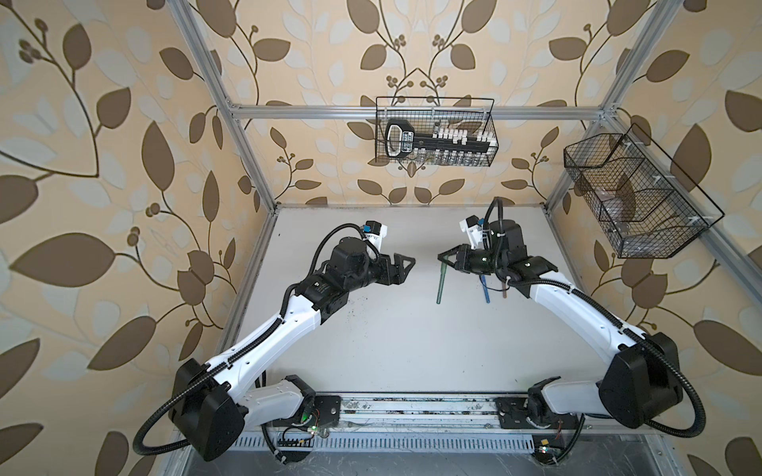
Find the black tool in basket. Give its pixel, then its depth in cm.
(402, 140), 84.7 cm
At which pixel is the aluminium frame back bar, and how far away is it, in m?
(236, 112), 0.930 m
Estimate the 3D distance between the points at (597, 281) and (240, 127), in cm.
130.8
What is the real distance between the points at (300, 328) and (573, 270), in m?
1.004
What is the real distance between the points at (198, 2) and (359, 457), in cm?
119.2
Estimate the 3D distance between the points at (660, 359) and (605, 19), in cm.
83.2
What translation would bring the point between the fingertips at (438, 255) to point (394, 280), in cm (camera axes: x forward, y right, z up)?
-13.5, -12.2, -4.7
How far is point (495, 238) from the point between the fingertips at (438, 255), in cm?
20.0
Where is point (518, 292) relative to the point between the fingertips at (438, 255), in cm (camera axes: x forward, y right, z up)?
-19.4, 13.7, -6.4
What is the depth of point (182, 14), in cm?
72.9
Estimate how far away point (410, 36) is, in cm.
78.7
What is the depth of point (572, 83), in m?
0.874
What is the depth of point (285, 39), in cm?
79.5
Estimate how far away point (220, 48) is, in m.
0.814
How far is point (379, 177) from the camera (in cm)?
114.6
